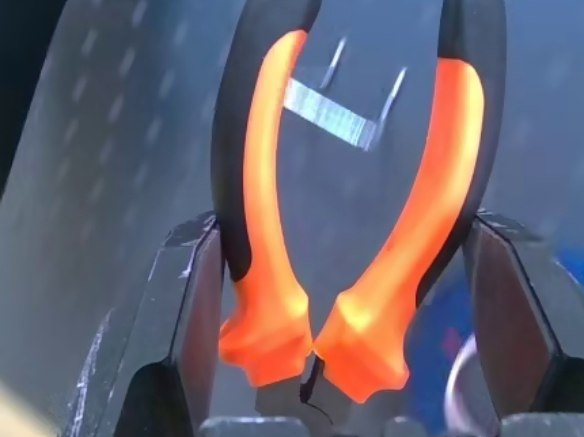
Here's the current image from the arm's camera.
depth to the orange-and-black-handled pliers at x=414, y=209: 124mm
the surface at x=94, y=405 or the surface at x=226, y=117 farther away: the surface at x=226, y=117
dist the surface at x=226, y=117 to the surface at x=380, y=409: 178mm
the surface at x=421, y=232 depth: 122mm
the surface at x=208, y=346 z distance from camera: 109mm
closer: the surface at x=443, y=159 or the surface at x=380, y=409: the surface at x=443, y=159
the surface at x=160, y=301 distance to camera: 97mm
